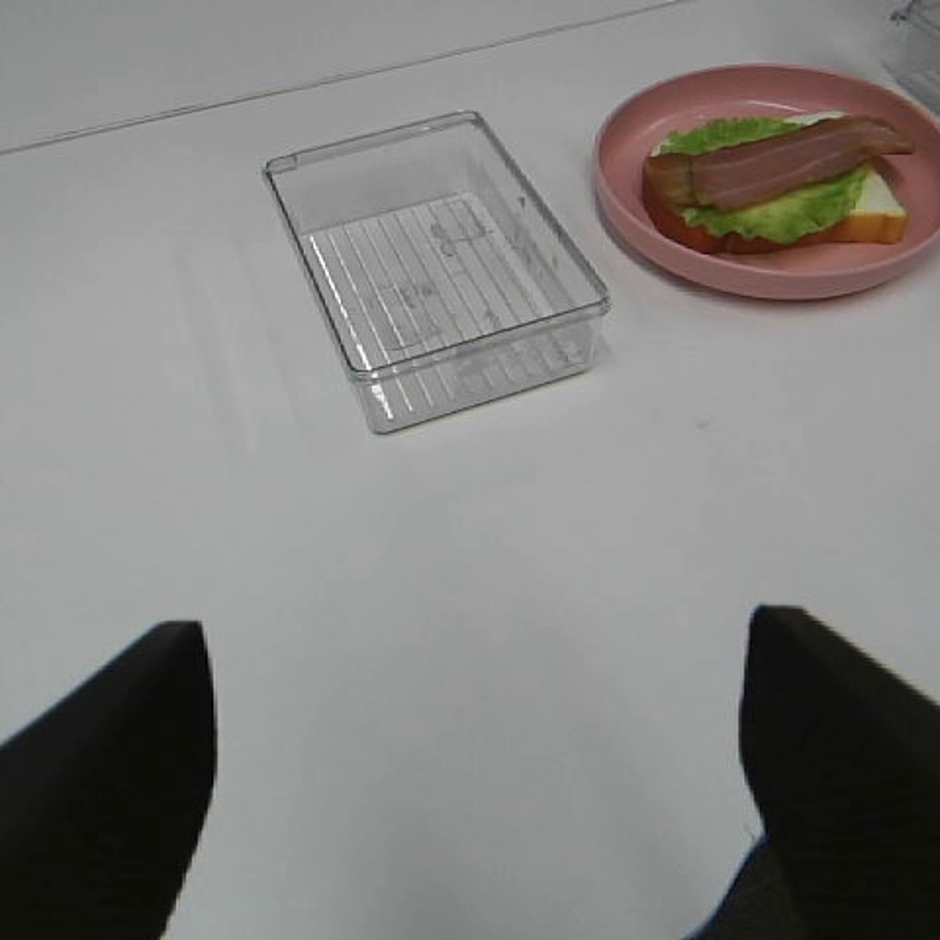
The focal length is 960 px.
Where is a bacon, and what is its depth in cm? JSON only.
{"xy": [745, 175], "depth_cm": 55.1}
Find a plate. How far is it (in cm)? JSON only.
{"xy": [929, 177], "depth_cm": 56.5}
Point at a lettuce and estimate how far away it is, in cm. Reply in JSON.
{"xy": [807, 210], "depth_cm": 53.7}
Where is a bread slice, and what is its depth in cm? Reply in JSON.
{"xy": [876, 220], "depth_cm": 53.8}
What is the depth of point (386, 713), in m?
0.379
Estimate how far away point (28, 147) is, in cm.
65.8
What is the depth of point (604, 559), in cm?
42.3
